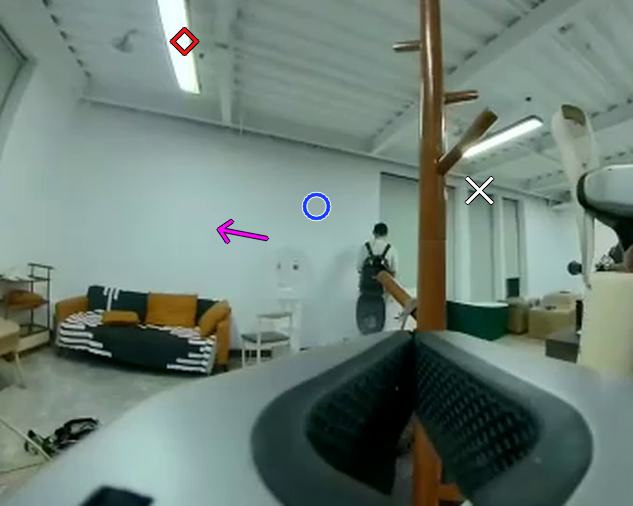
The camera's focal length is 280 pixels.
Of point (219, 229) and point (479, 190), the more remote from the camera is point (479, 190).
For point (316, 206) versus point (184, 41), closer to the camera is point (184, 41).
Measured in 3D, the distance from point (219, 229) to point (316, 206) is 5.6 ft.
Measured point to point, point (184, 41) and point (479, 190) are 20.5 ft apart.
